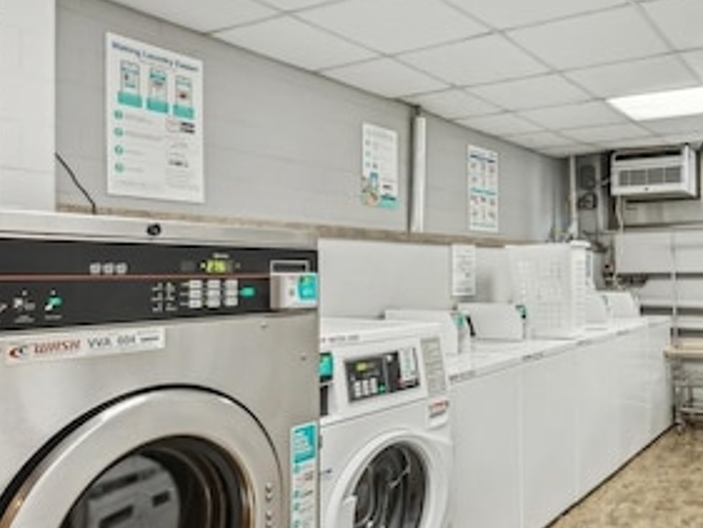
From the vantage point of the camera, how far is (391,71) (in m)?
3.49

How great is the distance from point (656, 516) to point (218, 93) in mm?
2981

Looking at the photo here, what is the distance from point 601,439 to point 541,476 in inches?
34.5

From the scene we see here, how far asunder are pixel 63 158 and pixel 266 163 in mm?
897

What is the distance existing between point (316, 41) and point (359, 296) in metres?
1.31

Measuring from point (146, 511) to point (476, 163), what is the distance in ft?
12.6

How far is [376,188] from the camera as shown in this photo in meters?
3.93

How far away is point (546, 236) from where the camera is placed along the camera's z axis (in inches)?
224

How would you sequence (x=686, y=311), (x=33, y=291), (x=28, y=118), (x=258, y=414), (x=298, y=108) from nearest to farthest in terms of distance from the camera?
(x=33, y=291) < (x=258, y=414) < (x=28, y=118) < (x=298, y=108) < (x=686, y=311)

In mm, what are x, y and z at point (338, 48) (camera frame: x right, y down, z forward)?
(-25, -963, 3193)

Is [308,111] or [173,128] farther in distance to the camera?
[308,111]

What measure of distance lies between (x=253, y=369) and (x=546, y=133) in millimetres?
4000

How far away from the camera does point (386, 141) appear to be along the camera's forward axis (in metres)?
4.01

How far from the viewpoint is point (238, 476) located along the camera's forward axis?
1.37 m

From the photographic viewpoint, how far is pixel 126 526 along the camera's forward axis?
4.28 feet

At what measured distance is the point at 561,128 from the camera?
4.66 m

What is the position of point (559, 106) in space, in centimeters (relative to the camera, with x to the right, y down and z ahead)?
(128, -97, 405)

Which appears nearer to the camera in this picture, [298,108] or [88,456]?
[88,456]

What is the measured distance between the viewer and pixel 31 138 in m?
2.29

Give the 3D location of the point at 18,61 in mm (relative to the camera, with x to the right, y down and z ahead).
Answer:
(-916, -581, 2263)

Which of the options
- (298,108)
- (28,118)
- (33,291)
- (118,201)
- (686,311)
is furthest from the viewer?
(686,311)

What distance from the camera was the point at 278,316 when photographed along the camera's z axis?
142 centimetres

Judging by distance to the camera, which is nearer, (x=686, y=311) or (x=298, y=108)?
(x=298, y=108)
